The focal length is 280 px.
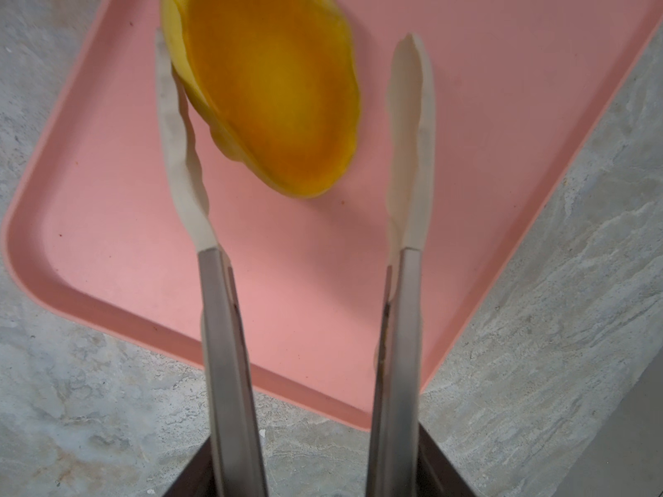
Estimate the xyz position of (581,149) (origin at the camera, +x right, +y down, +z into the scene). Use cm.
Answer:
(19.7, -7.2, 23.9)

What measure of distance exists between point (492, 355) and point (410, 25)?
0.816 ft

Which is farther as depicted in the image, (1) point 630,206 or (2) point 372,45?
(1) point 630,206

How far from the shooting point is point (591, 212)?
0.258 metres

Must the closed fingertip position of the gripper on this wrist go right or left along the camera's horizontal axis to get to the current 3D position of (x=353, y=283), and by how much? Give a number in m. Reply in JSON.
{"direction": "right", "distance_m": 0.021}

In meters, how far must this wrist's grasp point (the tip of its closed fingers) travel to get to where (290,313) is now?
0.096

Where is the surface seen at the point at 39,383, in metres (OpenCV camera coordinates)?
(-0.167, 0.072, 0.146)

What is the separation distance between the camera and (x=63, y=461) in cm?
15.7

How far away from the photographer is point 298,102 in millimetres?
115

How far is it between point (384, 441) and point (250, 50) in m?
0.119

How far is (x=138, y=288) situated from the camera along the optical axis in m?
0.151

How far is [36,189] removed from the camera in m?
0.125

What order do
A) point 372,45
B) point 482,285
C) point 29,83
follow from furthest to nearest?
1. point 482,285
2. point 372,45
3. point 29,83

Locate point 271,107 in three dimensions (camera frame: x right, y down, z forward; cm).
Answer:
(-2.3, -4.9, 10.9)

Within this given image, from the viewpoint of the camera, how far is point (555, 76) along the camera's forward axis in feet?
0.695

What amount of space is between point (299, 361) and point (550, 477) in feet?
1.204

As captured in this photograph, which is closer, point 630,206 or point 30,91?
point 30,91

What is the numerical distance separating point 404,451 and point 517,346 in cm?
25.9

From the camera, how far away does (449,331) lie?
223mm

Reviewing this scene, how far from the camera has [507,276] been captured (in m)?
0.242

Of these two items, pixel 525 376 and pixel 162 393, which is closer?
pixel 162 393

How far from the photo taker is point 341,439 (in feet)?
0.723

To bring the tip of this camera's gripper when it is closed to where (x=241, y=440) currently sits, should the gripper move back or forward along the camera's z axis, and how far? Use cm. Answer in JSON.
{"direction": "back", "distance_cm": 3.0}

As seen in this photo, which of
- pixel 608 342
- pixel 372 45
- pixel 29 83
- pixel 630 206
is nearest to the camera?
pixel 29 83

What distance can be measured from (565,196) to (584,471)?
1.262 feet

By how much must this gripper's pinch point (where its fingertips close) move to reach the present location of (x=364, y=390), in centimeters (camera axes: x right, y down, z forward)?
(3.1, 4.8, 12.4)

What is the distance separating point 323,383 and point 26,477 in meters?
0.190
